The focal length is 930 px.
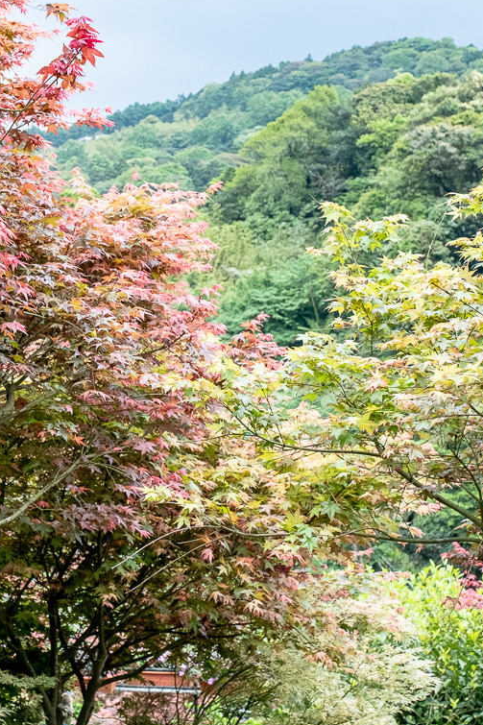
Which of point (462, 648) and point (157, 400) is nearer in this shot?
point (157, 400)

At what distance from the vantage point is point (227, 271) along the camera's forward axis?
1034 inches

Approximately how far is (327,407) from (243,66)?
167 ft

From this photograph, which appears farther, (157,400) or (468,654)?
(468,654)

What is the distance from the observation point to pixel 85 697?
5.13 meters

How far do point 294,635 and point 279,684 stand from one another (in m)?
0.34

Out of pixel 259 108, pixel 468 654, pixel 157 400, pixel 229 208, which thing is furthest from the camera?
pixel 259 108

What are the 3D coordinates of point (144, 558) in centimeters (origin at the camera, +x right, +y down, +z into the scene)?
(-48, 96, 469)

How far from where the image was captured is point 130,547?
465 cm

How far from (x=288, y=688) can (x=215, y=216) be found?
30035 millimetres

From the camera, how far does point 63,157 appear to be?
35413mm

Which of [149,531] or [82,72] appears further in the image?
[149,531]

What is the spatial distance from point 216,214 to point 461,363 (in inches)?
1218

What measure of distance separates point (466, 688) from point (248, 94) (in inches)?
1687

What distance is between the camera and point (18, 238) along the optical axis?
391 centimetres

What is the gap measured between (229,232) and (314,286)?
5.34m

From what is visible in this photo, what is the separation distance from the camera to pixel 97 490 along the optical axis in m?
4.51

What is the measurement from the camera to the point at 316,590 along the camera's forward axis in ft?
16.2

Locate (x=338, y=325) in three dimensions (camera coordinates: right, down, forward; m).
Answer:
(0.43, -0.17, 4.21)

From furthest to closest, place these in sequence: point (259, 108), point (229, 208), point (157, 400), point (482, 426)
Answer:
point (259, 108) > point (229, 208) > point (157, 400) > point (482, 426)

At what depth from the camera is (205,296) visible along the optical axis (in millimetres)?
5121

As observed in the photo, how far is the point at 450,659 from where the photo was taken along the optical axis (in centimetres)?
773

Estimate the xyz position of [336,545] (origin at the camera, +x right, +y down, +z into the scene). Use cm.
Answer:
(44, 86, 455)
